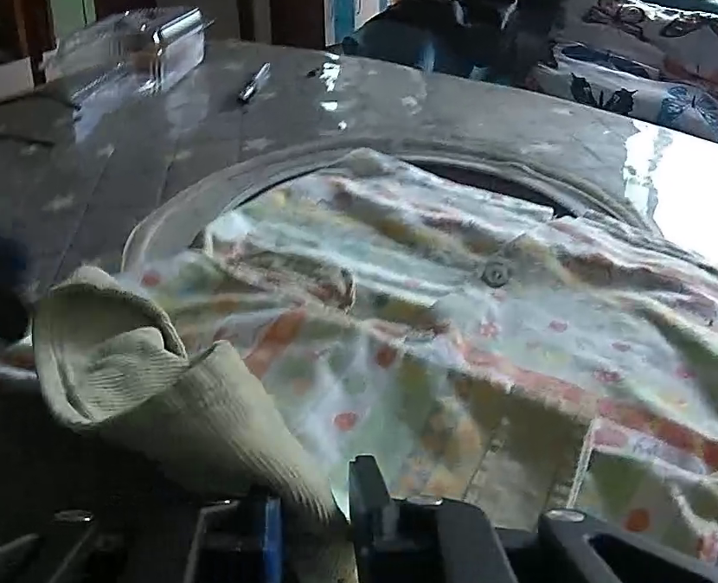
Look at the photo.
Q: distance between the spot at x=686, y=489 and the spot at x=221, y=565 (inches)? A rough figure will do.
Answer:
7 in.
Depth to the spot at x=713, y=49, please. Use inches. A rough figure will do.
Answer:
62 in.
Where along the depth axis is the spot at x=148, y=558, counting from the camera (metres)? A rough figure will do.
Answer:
0.07 m.
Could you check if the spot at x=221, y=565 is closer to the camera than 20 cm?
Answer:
Yes.
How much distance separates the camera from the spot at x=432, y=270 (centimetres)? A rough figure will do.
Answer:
35 cm.
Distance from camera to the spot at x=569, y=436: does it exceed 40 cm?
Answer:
No.
